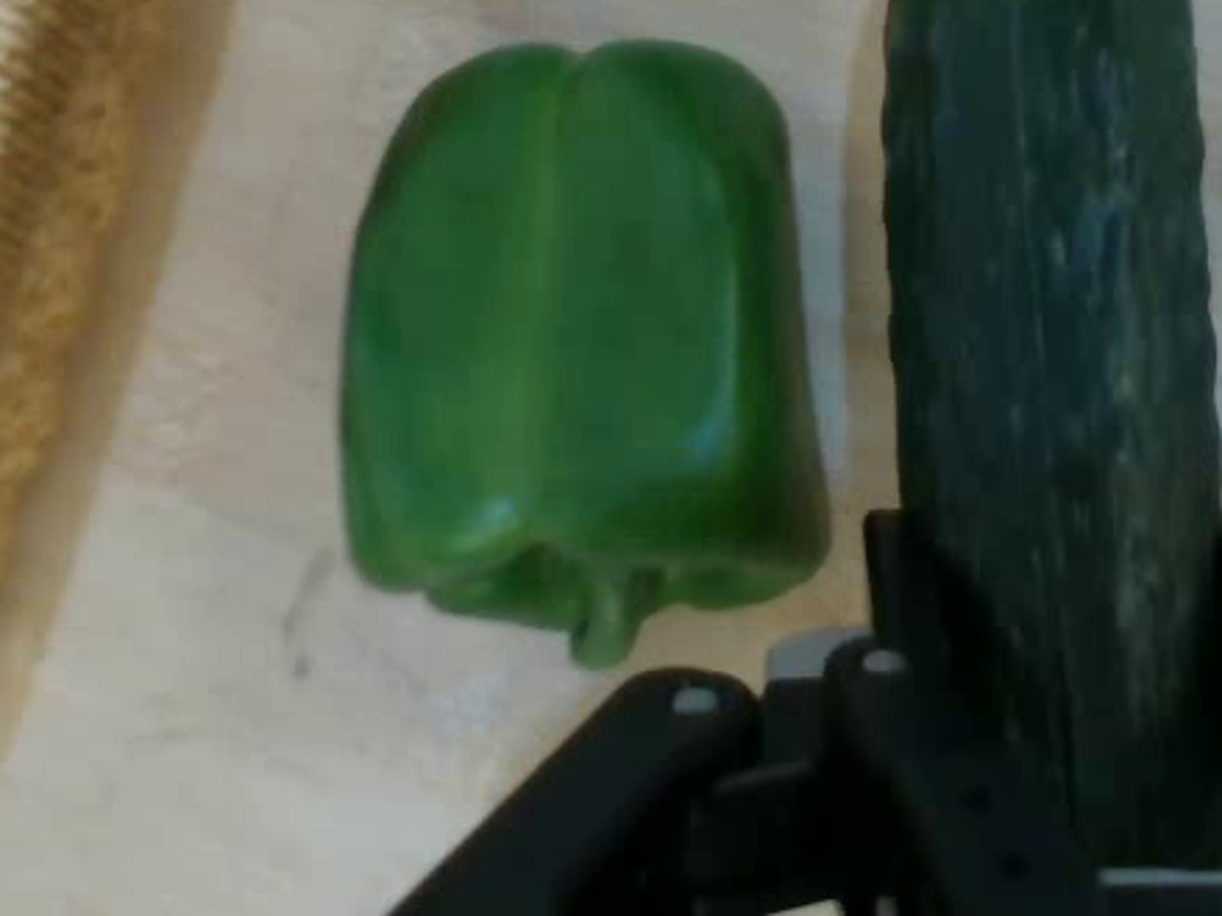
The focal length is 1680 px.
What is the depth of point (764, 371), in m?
0.223
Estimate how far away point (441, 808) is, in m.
0.270
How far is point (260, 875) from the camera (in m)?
0.272
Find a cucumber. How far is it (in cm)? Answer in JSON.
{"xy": [1050, 260], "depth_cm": 15.7}
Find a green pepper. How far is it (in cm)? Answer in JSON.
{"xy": [577, 346], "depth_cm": 22.1}
